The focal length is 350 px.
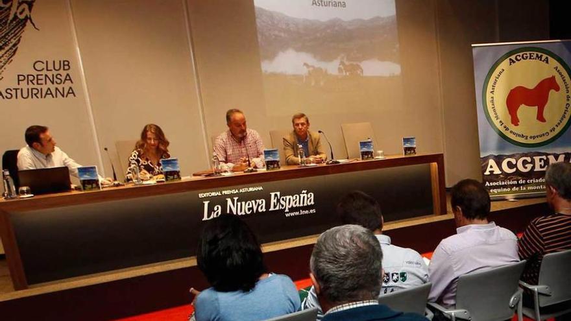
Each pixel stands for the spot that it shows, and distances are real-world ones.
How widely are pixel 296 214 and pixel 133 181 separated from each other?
53.5 inches

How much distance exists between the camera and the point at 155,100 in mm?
4094

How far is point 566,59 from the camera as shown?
4109mm

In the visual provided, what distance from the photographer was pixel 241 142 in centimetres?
353

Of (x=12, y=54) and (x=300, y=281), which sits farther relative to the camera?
(x=12, y=54)

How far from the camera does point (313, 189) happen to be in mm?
3068

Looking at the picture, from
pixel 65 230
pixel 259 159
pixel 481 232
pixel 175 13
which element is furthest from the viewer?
pixel 175 13

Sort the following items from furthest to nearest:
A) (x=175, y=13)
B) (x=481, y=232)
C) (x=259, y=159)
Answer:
(x=175, y=13) > (x=259, y=159) > (x=481, y=232)

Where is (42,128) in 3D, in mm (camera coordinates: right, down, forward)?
(-2105, -281, 3062)

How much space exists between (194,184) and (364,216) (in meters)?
1.52

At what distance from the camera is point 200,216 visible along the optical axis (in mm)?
2768

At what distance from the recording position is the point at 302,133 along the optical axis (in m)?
3.84

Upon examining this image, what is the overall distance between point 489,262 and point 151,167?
8.90 ft

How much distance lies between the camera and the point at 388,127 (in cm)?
504

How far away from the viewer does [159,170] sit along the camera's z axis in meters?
3.18

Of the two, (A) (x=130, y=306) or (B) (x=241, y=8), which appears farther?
(B) (x=241, y=8)

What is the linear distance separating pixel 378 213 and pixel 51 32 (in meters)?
3.91

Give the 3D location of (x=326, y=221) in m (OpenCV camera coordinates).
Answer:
(0.37, 0.54, 3.15)

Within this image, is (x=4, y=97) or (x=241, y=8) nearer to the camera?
(x=4, y=97)

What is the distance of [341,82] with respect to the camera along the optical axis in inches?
189

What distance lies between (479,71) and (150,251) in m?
3.99

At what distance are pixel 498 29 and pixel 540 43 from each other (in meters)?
1.32

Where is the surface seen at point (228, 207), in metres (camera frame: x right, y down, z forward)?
(-0.45, 0.37, 2.80)
